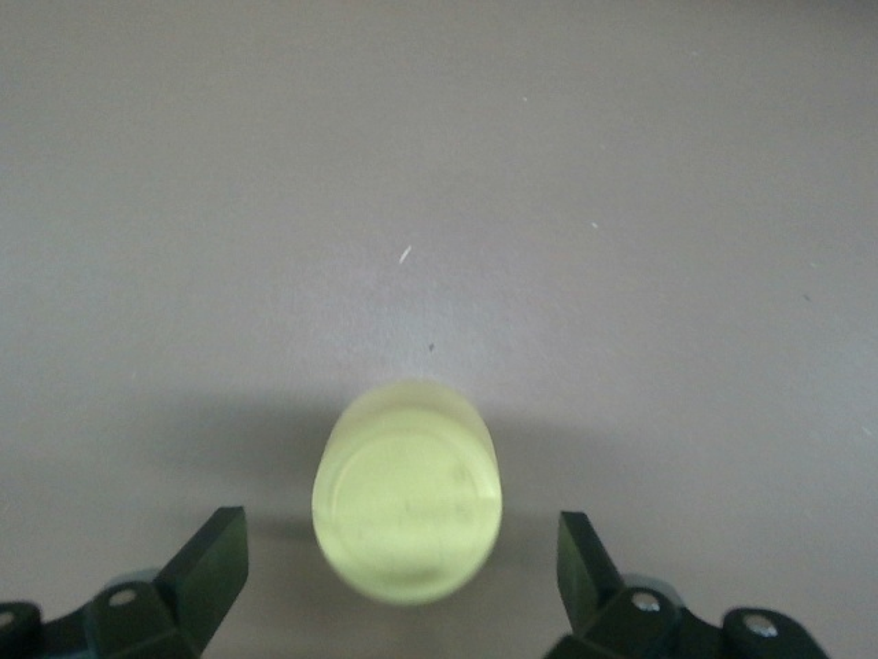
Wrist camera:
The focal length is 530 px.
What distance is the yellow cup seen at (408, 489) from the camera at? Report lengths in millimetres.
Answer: 151
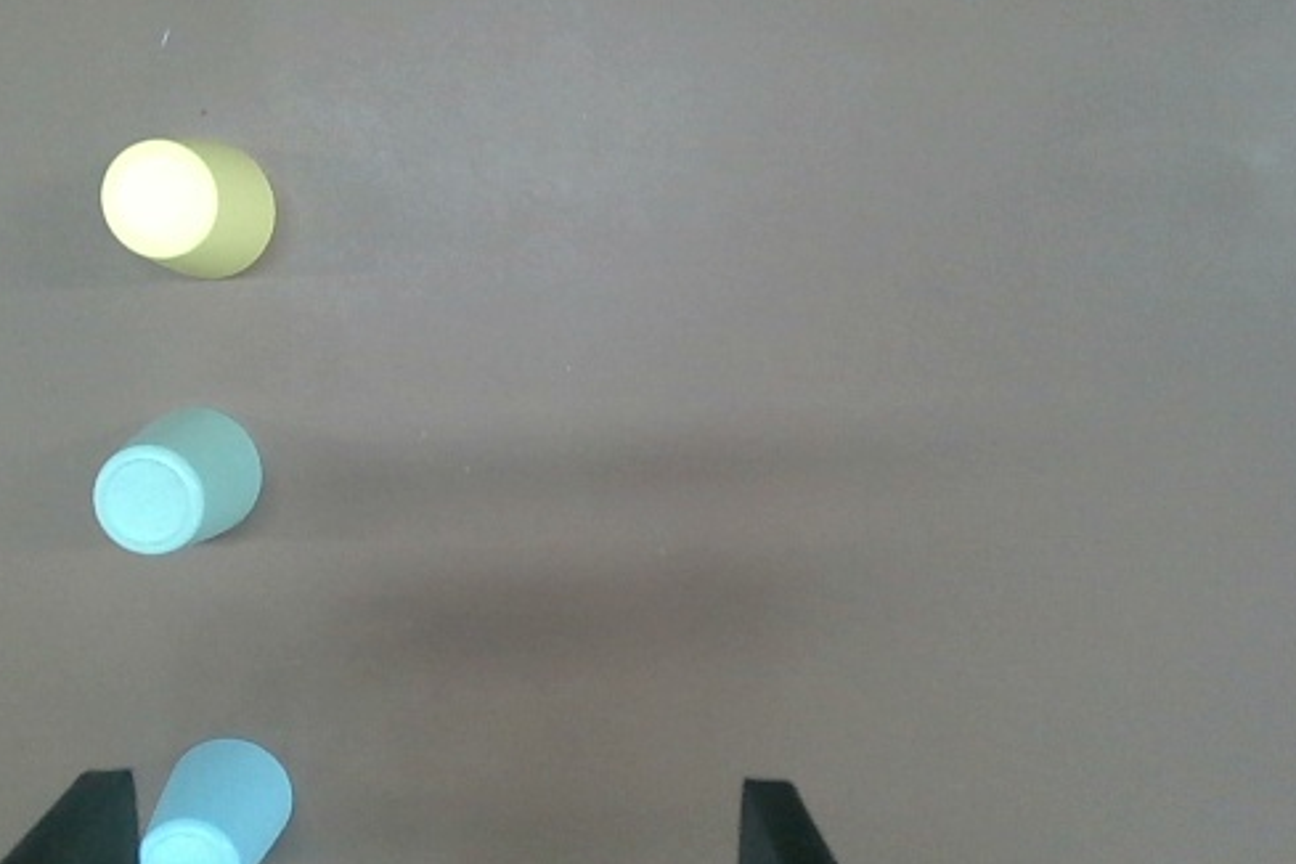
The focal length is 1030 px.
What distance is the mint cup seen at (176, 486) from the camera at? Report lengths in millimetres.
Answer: 510
